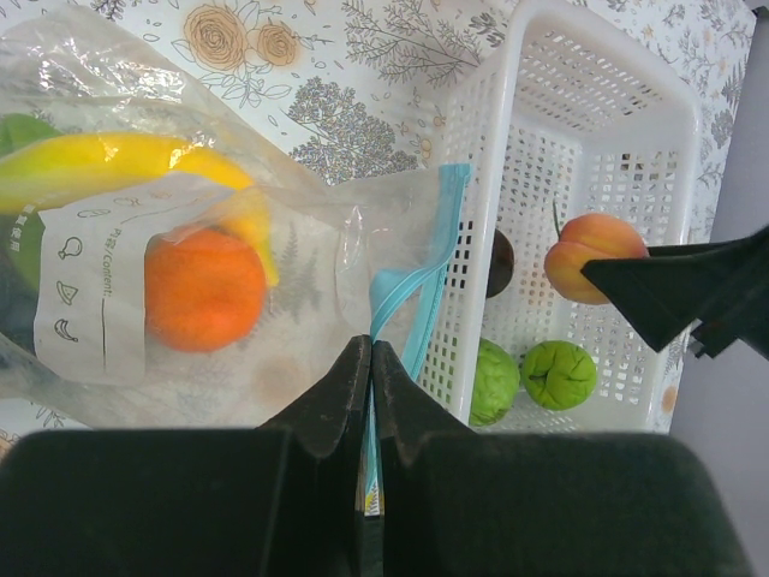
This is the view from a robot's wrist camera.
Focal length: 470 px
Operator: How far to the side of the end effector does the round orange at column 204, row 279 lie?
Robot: 92 mm to the left
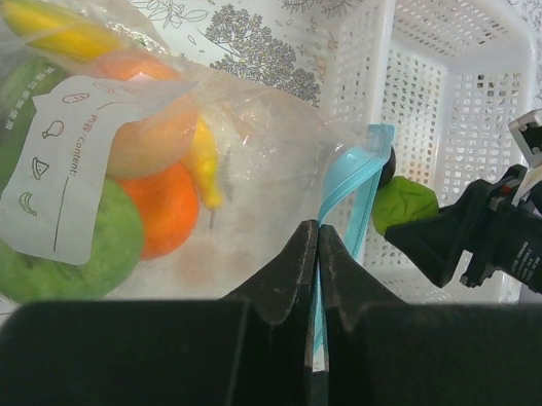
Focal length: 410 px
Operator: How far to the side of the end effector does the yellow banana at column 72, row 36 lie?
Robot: 148 mm to the left
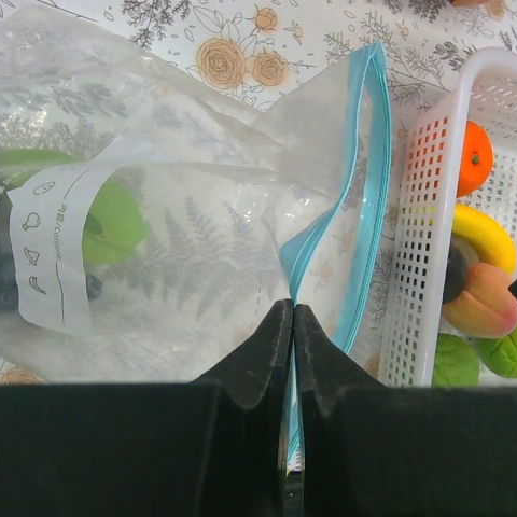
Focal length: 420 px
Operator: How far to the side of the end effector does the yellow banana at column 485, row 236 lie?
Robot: 188 mm to the right
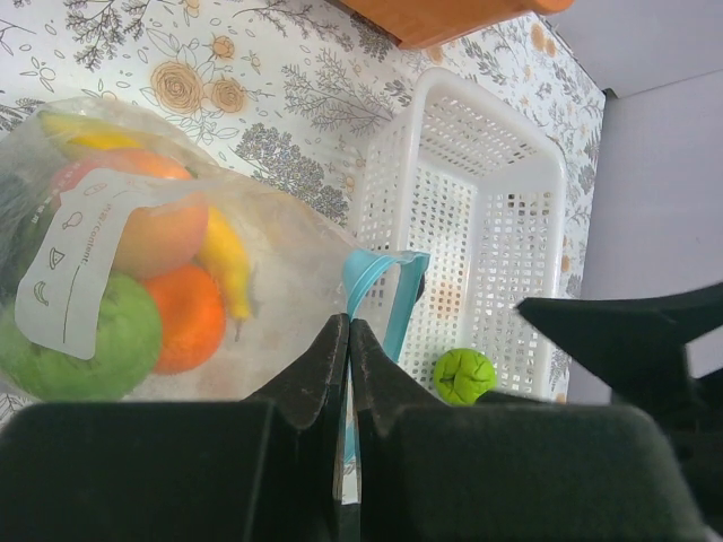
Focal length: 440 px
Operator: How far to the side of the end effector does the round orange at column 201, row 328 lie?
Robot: 96 mm to the left
